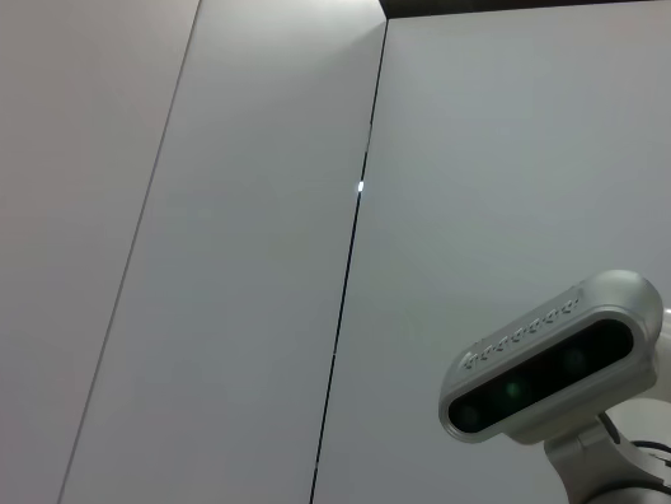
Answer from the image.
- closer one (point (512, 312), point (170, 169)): Point (170, 169).
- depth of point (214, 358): 27.3 inches.
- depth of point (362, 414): 34.8 inches.
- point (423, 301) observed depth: 36.1 inches.
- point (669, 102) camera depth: 36.8 inches.
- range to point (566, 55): 39.3 inches.
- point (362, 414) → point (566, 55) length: 20.2 inches.
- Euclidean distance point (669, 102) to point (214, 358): 24.2 inches.
